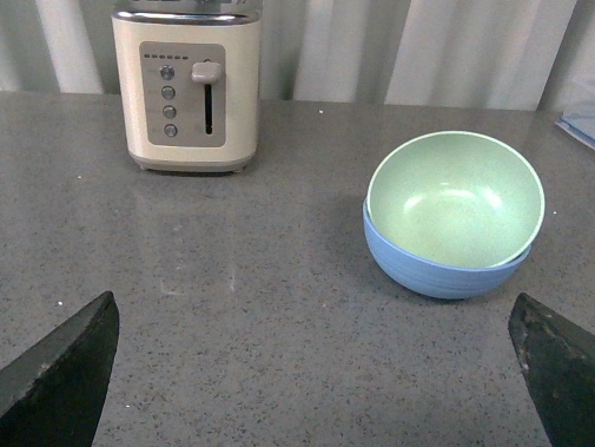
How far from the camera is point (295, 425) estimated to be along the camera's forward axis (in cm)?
29.1

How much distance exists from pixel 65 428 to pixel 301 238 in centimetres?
37.8

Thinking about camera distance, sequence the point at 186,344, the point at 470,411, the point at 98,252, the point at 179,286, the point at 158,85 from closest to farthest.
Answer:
1. the point at 470,411
2. the point at 186,344
3. the point at 179,286
4. the point at 98,252
5. the point at 158,85

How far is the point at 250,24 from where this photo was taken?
451 millimetres

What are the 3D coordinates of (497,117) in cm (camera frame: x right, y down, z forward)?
(32.3, -17.2, 77.6)

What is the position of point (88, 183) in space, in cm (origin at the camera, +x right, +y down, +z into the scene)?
(-23.3, -4.5, 51.0)

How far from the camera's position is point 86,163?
1.802 ft

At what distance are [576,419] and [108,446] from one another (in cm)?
25.9

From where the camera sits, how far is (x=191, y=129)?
491 mm

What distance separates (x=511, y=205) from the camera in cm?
40.7

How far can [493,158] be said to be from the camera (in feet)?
1.371

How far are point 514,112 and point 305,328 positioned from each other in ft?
2.041

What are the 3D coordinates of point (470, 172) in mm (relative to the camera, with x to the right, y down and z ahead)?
(156, -46, 435)

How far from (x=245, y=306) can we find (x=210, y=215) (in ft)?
0.439

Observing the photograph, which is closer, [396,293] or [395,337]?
[395,337]

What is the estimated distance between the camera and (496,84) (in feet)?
2.583

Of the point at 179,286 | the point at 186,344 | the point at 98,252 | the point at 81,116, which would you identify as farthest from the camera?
the point at 81,116

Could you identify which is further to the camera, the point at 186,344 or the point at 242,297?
the point at 242,297

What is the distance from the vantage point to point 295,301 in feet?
1.249

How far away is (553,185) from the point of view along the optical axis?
587mm

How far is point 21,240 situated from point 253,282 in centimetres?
22.2

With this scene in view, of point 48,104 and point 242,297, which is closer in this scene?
point 242,297

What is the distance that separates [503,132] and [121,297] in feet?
1.974
